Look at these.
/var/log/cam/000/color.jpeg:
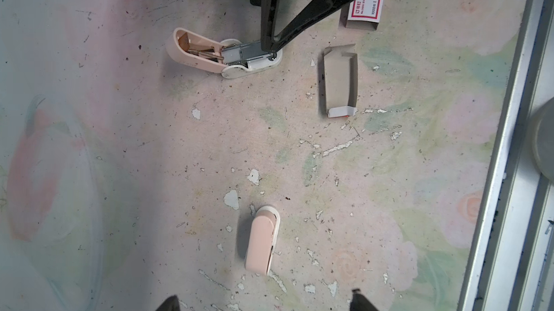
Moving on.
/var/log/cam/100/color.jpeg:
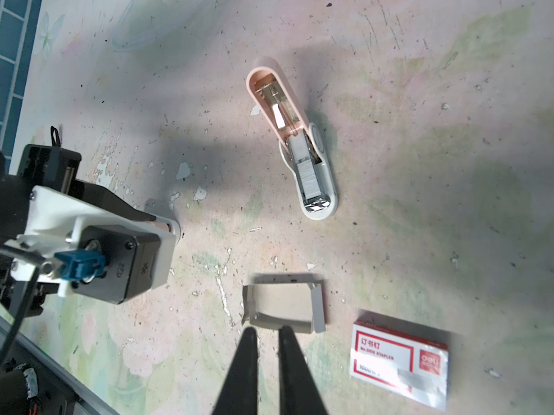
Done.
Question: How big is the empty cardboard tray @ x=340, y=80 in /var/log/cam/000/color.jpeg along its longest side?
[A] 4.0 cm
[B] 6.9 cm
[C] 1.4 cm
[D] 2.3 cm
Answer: [B] 6.9 cm

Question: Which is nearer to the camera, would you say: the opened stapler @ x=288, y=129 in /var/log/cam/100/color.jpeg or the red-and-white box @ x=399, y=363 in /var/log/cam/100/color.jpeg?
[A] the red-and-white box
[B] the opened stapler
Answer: [A] the red-and-white box

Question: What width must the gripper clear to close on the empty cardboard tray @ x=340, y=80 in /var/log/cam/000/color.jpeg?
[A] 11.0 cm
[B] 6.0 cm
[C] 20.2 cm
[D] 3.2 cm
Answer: [D] 3.2 cm

